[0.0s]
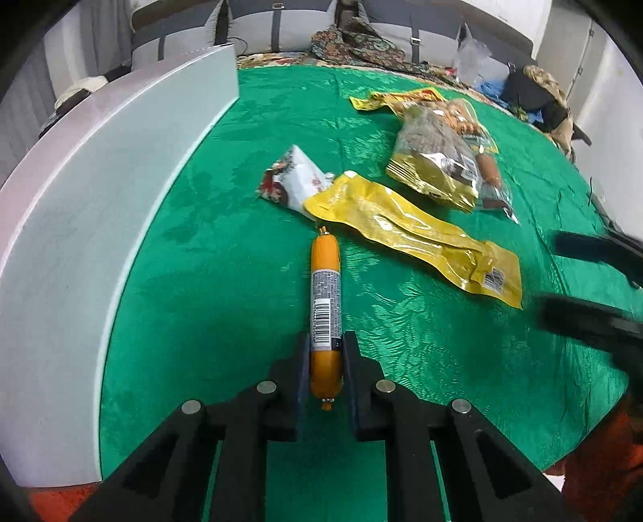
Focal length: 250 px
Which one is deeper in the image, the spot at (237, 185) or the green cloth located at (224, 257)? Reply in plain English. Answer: Measured from the camera, the farther of the green cloth located at (224, 257) and the spot at (237, 185) is the spot at (237, 185).
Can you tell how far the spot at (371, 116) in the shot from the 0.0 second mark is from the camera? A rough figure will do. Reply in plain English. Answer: The image puts the spot at (371, 116) in the shot from the 0.0 second mark at a depth of 28 centimetres.
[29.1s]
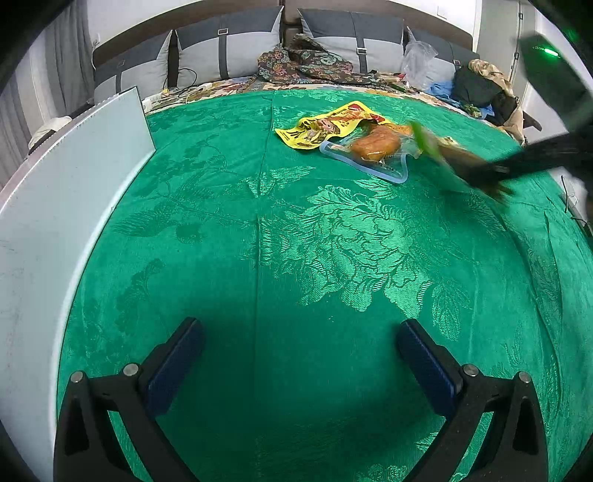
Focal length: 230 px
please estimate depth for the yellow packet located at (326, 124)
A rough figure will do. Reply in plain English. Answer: The camera is separated from the yellow packet located at (326, 124) by 22 centimetres.
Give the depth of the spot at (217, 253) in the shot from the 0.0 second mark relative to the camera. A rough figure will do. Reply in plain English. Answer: The image puts the spot at (217, 253) in the shot from the 0.0 second mark at a depth of 16 centimetres.
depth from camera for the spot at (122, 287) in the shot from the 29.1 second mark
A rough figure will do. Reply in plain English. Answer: The spot at (122, 287) in the shot from the 29.1 second mark is at a depth of 13 centimetres.
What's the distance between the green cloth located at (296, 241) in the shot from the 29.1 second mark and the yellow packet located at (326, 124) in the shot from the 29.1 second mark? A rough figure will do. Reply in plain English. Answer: The distance separating the green cloth located at (296, 241) in the shot from the 29.1 second mark and the yellow packet located at (326, 124) in the shot from the 29.1 second mark is roughly 15 centimetres.
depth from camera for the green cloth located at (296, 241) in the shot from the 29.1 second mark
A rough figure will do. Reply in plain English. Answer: Looking through the camera, the green cloth located at (296, 241) in the shot from the 29.1 second mark is about 15 centimetres away.
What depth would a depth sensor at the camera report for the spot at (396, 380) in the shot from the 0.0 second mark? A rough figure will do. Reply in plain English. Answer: Relative to the camera, the spot at (396, 380) in the shot from the 0.0 second mark sits at a depth of 13 centimetres.
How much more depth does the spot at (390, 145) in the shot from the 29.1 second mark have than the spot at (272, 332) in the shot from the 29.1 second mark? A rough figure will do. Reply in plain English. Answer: Relative to the spot at (272, 332) in the shot from the 29.1 second mark, the spot at (390, 145) in the shot from the 29.1 second mark is further back by 9 centimetres.
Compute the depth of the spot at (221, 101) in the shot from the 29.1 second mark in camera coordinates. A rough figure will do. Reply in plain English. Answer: The spot at (221, 101) in the shot from the 29.1 second mark sits 36 centimetres from the camera.
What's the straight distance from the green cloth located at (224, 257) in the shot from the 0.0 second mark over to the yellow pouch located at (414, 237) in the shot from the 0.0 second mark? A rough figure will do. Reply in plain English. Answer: The direct distance between the green cloth located at (224, 257) in the shot from the 0.0 second mark and the yellow pouch located at (414, 237) in the shot from the 0.0 second mark works out to 13 centimetres.
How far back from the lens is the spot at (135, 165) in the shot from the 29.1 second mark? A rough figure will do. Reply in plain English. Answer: By my estimate, the spot at (135, 165) in the shot from the 29.1 second mark is 20 centimetres from the camera.
